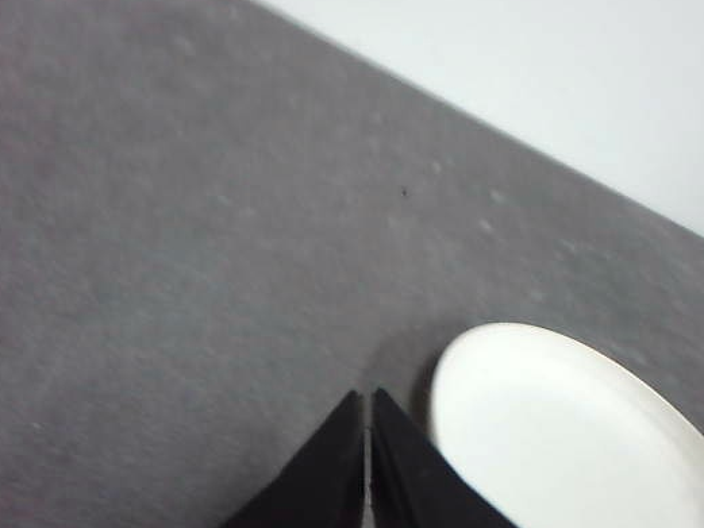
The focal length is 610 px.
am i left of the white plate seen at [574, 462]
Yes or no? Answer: yes
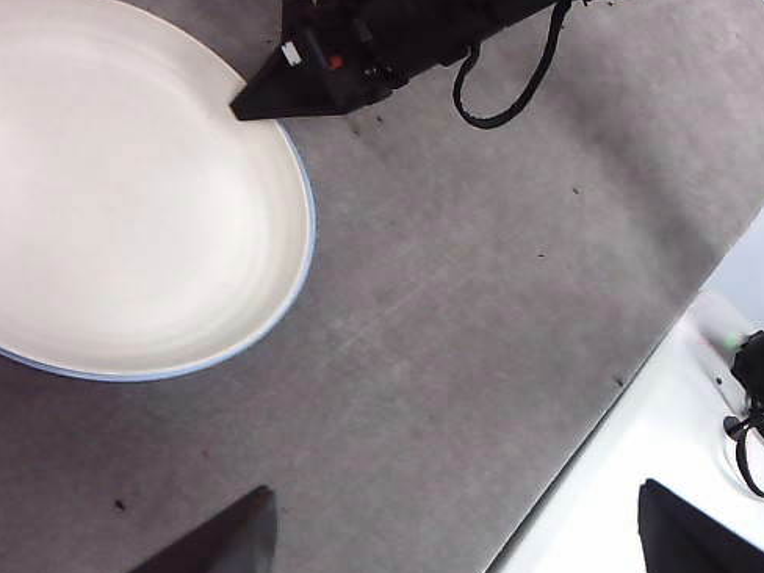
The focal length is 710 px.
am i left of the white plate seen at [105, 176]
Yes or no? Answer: no
